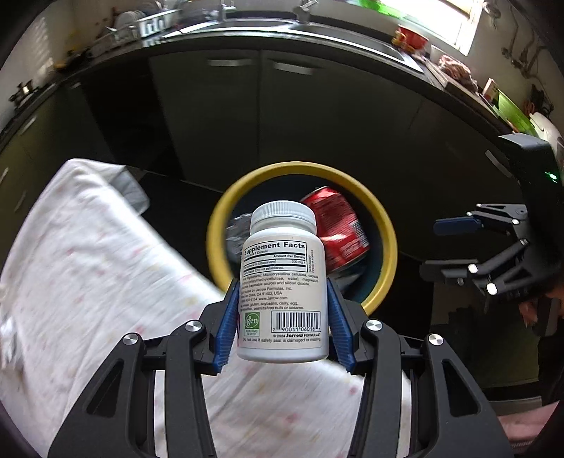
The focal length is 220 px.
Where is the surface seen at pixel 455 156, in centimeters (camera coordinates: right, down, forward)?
(47.5, -20.5, 41.5)

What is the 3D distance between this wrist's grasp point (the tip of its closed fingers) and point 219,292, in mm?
73

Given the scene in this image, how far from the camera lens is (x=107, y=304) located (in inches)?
5.78

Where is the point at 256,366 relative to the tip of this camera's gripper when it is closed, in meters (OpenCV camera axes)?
(-0.018, 0.067, 0.011)

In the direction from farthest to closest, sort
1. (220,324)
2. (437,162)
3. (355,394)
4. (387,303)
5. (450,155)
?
(387,303) > (437,162) > (450,155) > (355,394) > (220,324)

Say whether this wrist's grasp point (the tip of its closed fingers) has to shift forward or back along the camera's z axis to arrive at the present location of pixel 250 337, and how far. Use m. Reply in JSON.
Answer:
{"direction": "back", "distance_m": 0.047}

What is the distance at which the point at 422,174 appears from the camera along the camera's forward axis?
20.43 inches

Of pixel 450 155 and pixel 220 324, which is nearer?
pixel 220 324

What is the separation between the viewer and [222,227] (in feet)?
0.816

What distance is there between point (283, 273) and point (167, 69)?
2.391 ft

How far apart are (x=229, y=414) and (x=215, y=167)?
85.9cm

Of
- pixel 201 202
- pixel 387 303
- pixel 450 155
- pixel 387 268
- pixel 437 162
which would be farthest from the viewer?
pixel 201 202

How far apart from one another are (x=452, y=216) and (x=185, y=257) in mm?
1071

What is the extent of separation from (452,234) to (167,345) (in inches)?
10.21

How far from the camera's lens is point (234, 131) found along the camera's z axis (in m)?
0.638

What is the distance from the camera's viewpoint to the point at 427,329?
2.578 ft

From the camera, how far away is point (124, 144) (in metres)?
0.879

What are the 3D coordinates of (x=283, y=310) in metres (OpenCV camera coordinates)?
(0.001, 0.032, 0.085)

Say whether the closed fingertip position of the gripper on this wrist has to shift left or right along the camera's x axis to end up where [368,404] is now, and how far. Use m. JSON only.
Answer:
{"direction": "right", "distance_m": 0.024}

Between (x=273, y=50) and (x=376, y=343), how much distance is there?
1.821 feet

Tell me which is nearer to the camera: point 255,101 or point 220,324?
point 220,324

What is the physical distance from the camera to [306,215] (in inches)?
4.43

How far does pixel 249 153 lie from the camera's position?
71.1 centimetres

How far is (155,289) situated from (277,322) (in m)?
0.132

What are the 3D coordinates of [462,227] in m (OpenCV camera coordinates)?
(0.192, -0.005, 0.169)

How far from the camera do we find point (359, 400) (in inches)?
5.08

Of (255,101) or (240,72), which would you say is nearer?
(240,72)
